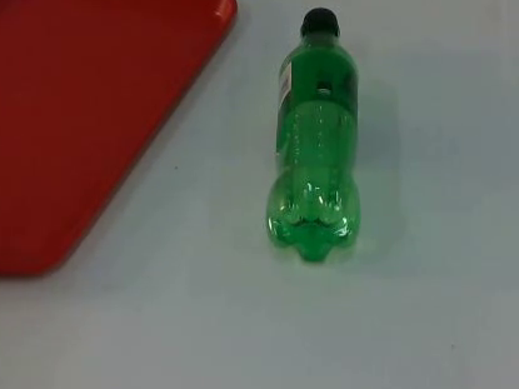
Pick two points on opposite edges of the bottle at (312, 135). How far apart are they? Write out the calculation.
Real size ≈ 5.6 cm
Endpoints: (277, 135), (355, 135)
Size in the image = 355 - 277 = 78 px
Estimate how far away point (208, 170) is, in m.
0.567
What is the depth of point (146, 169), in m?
0.571
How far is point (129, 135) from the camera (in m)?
0.593
